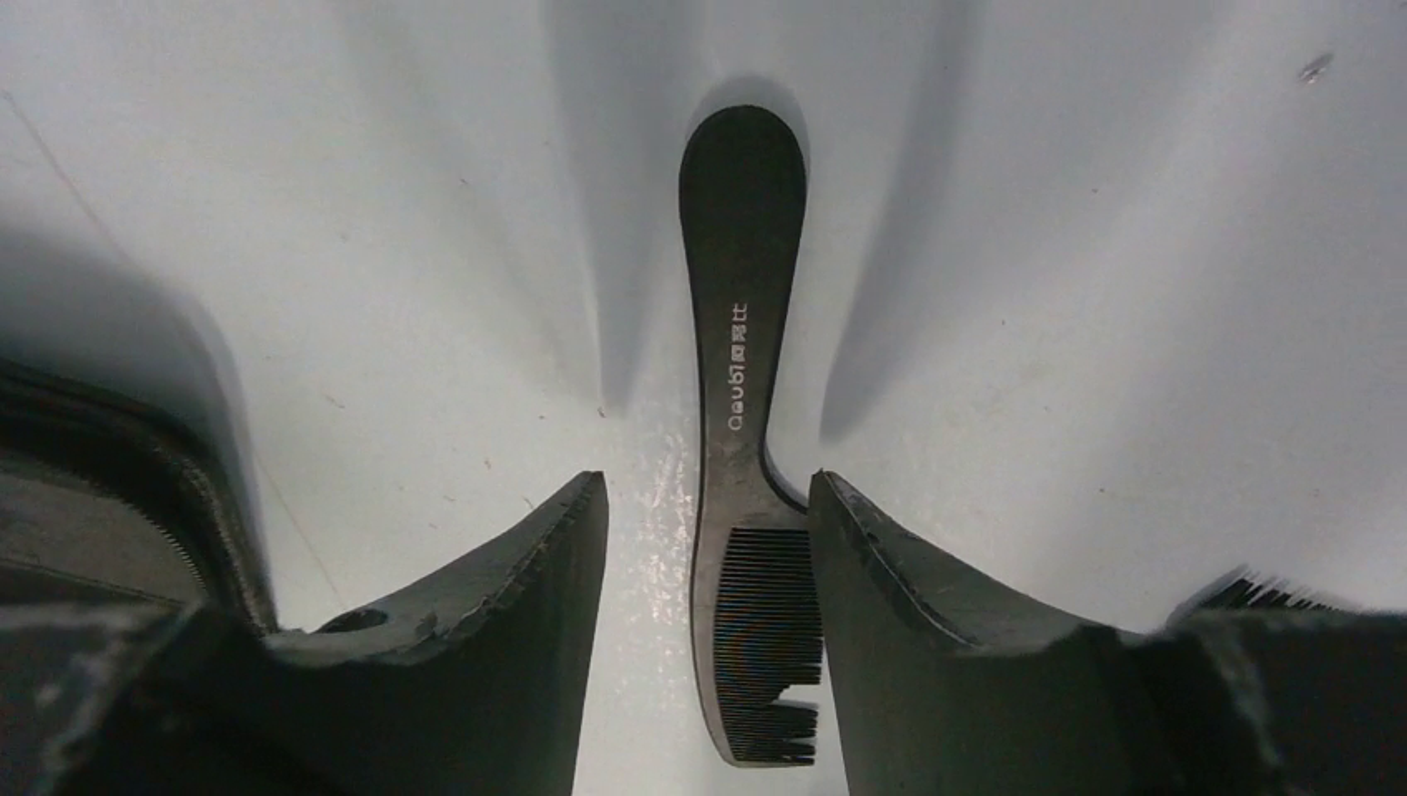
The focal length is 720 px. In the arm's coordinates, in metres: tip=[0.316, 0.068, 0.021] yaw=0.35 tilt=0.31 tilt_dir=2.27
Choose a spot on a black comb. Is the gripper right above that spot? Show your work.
Black comb: pixel (754, 612)
Going straight down, the gripper lands at: (712, 449)
Error right in the picture ≈ 0.010 m
Error up in the picture ≈ -0.057 m
Picture right, in the arm's axes = (cos(yaw), sin(yaw)) = (cos(0.35), sin(0.35)) = (0.939, 0.343)
Picture up, in the arm's axes = (-sin(yaw), cos(yaw)) = (-0.343, 0.939)
Move = error right × picture right + error up × picture up = 0.010 × (0.939, 0.343) + (-0.057) × (-0.343, 0.939) = (0.029, -0.050) m
Goal = tip + move = (0.316, 0.068) + (0.029, -0.050) = (0.345, 0.018) m
Distance to move = √(0.029² + (-0.050)²) = 0.058 m
Lined up (within 0.02 m)? 0.058 ≥ 0.02, so no
